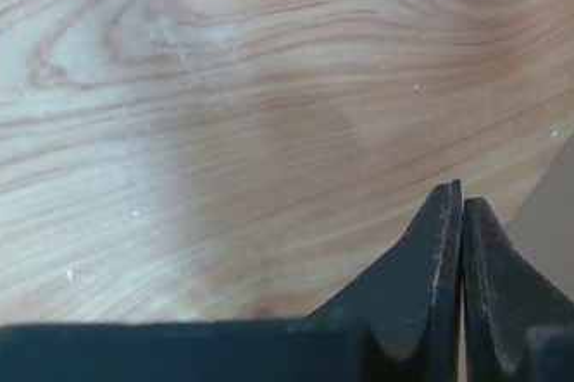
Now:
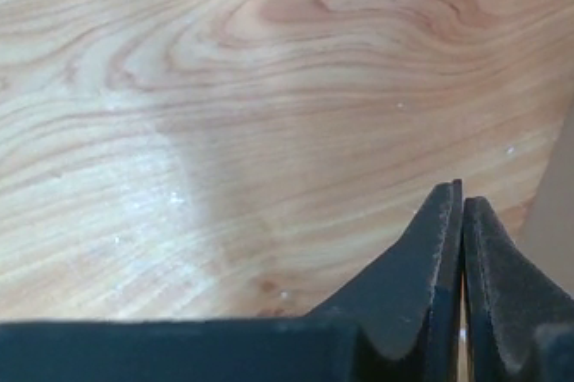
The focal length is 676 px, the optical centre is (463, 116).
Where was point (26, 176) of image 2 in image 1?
out of view
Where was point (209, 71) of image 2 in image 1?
[165, 58]
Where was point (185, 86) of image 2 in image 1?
[135, 80]
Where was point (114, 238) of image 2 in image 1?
[65, 271]
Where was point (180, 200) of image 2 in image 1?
[143, 221]
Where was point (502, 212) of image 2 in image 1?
[545, 208]
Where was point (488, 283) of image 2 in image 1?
on the gripper
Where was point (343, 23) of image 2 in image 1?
out of view
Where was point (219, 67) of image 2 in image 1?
[178, 53]
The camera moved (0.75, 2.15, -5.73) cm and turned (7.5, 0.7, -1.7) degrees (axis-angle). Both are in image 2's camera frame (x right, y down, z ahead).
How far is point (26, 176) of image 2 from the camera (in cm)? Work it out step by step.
Same point in image 1: out of view, so can't triangulate
Estimated depth ~ 22.7 cm
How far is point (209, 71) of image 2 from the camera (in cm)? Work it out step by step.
Same point in image 1: (165, 58)
Lens distortion: small
With the camera's turn undone = (165, 58) rotated by (-7.5, -0.7, 1.7) degrees = (157, 138)
Shift in y = 138 - 71 = 67 px
Pixels from centre = 138 - 116 = 22 px
Depth = (focal length * move down - pixels from centre * move ahead) / shift = (676 * 2.15 - 22 * (-5.73)) / 67 = (1453.4 - (-126.06)) / 67 = 1579.46 / 67 = 23.6 cm
